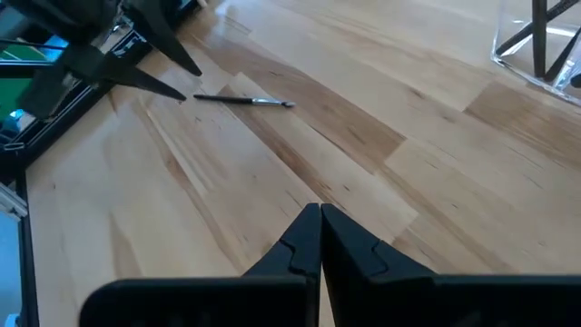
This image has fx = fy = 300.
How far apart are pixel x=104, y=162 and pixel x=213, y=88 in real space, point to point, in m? approximately 0.189 metres
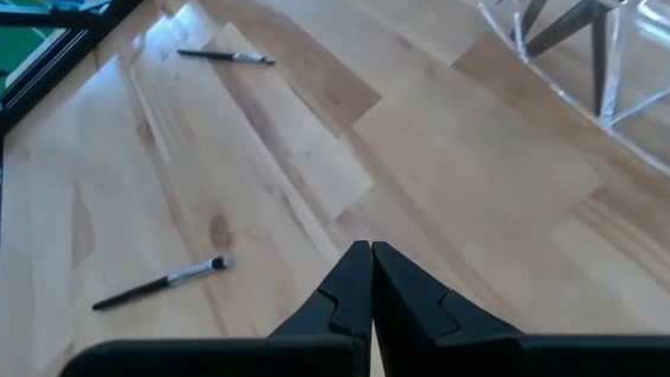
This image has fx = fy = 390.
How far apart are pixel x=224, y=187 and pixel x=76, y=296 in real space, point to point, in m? approximately 0.167 metres
